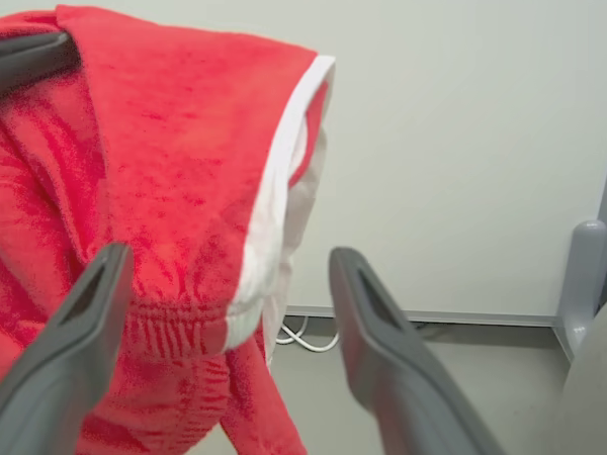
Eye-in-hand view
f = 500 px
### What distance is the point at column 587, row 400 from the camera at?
Depth: 46.8 cm.

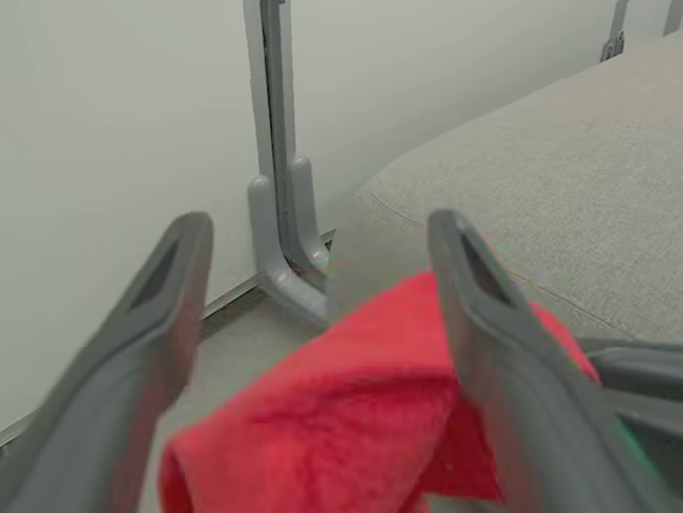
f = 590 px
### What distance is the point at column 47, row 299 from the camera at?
Depth: 65.2 cm.

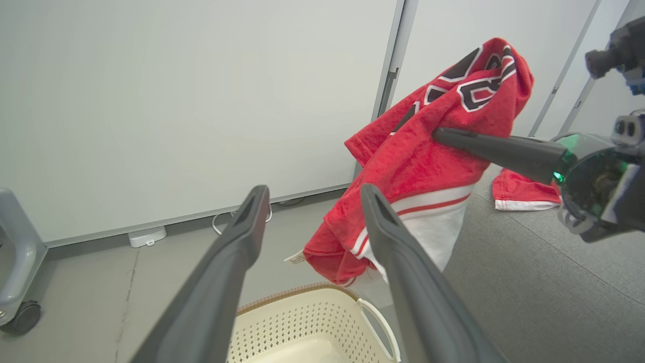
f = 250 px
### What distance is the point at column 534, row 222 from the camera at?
Depth: 40.2 cm.

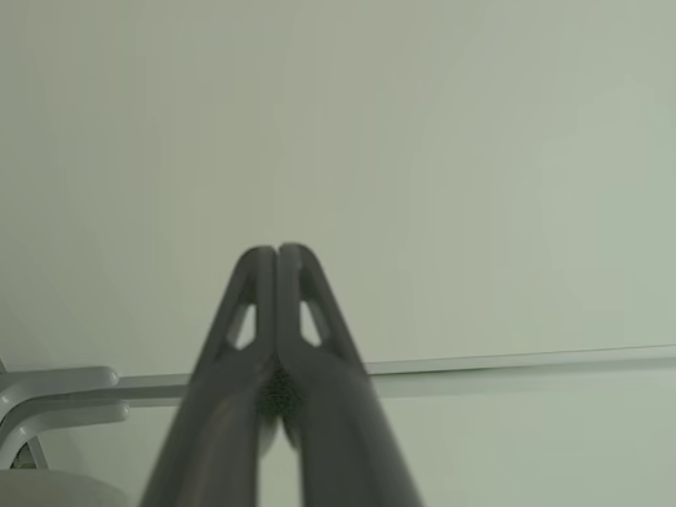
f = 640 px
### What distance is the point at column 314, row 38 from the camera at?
Depth: 63.6 cm.

